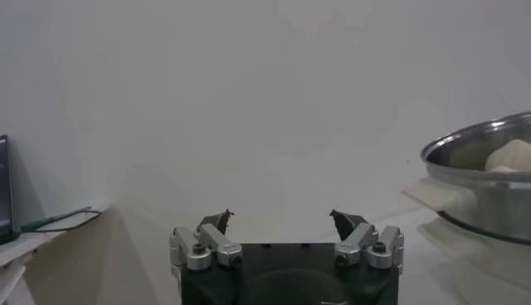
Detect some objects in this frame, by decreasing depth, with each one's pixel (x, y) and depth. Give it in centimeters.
1. black laptop: [7, 209]; 62.7 cm
2. white object: [515, 155]; 37.9 cm
3. white object: [436, 195]; 31.2 cm
4. white object: [485, 270]; 30.8 cm
5. silver metal pot: [495, 205]; 26.7 cm

